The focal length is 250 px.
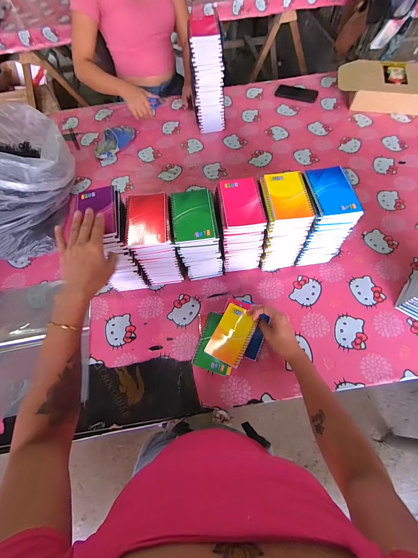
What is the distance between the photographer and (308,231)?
570 millimetres

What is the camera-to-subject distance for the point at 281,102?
1.06 metres

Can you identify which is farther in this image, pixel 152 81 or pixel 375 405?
pixel 375 405

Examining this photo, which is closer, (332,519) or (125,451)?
(332,519)

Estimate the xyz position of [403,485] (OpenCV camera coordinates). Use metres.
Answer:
(0.980, 1.038, 1.271)

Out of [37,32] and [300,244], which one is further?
[37,32]

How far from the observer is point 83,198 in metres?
0.55

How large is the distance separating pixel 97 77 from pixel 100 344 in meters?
1.03

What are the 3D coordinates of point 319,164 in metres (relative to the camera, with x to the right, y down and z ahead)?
(0.389, -0.405, 0.891)

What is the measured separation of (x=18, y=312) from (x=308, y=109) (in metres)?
1.26

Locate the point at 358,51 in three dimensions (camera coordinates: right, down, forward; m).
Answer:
(1.062, -1.614, 1.797)

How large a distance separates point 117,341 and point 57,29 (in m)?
2.18

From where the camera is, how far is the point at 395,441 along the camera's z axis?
49.46 inches

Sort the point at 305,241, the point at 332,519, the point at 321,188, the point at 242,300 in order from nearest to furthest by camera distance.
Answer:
1. the point at 332,519
2. the point at 321,188
3. the point at 305,241
4. the point at 242,300

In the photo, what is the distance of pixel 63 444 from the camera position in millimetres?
360

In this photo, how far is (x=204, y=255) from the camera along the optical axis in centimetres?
58.7

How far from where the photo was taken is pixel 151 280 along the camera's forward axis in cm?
68.3

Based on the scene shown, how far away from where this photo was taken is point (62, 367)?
38.0 centimetres

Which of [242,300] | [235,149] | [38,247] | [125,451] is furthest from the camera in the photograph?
[125,451]

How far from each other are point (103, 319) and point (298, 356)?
1.604 feet

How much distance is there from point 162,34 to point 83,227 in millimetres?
1125

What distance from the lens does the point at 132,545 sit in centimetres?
20.3

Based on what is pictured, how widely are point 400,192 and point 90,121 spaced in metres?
1.22
